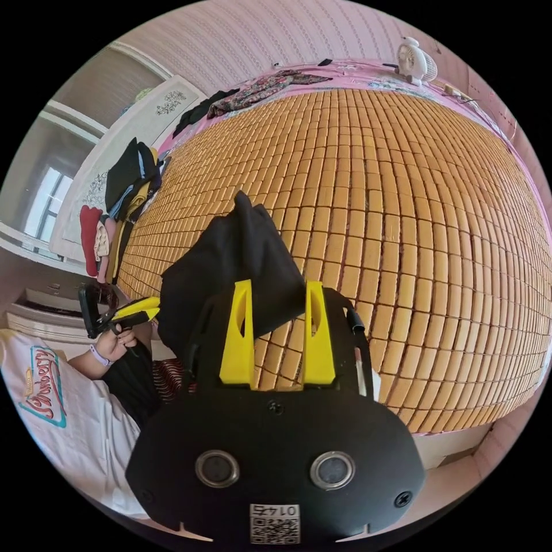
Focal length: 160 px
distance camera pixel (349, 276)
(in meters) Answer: 0.172 meters
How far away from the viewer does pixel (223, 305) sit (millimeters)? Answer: 92 millimeters
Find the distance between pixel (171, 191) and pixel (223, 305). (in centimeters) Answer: 55.2 centimeters
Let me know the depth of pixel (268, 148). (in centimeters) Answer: 28.7 centimeters
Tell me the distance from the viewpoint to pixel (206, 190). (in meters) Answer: 0.335 meters
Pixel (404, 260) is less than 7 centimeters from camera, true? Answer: no
